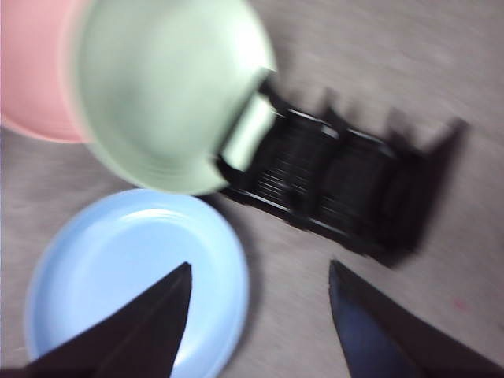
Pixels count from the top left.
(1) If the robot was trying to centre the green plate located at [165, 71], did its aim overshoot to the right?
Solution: yes
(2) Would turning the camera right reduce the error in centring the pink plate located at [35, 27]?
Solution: no
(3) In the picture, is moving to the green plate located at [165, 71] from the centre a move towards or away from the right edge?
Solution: away from
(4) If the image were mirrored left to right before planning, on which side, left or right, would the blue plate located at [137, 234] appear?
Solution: right
